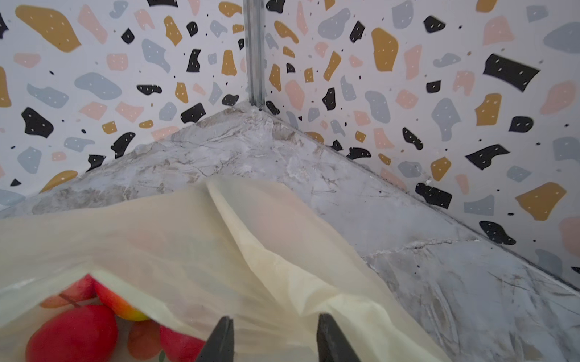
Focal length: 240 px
Between pixel 323,162 and pixel 249,25, the one closer to the camera is pixel 323,162.
Between pixel 467,222 and pixel 89,11, the one closer to the camera is pixel 89,11.
The distance from the camera to pixel 206,169 comes out to 16.0 inches.
Along the camera's viewing axis, pixel 275,146 is 18.3 inches out.
